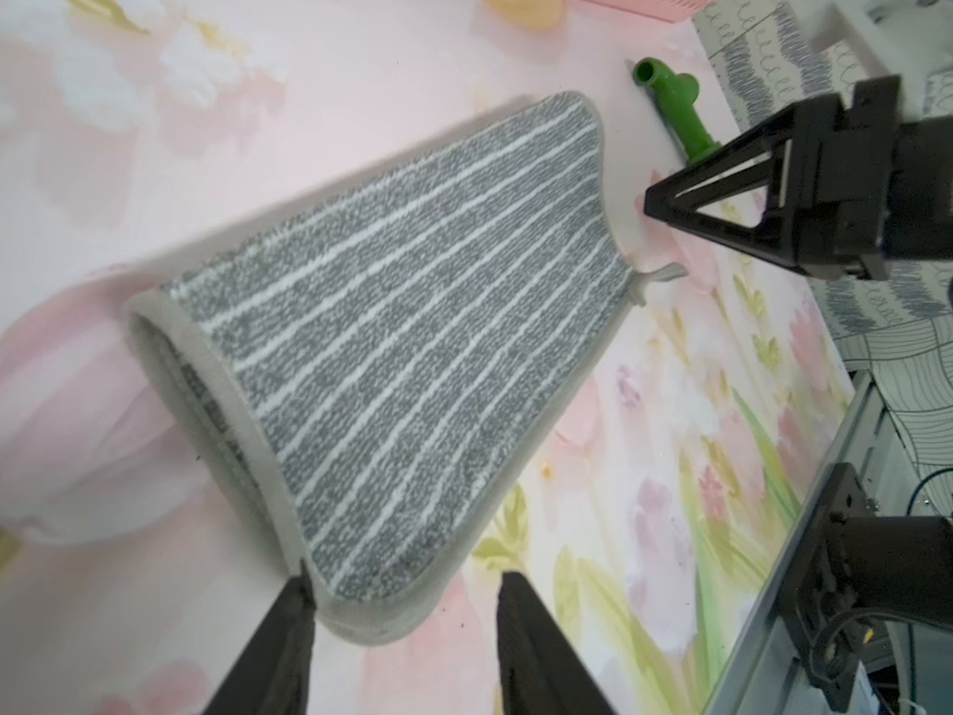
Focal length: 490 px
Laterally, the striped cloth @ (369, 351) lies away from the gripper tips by 1.3 cm to the left.
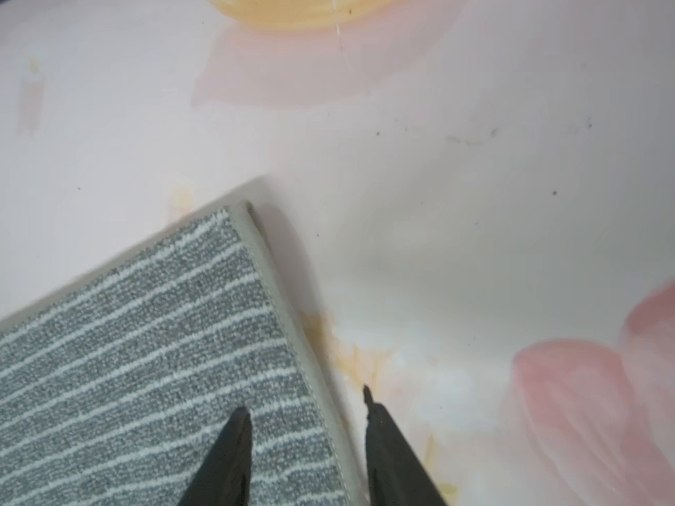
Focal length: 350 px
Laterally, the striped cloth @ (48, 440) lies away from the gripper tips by 13.3 cm to the left.
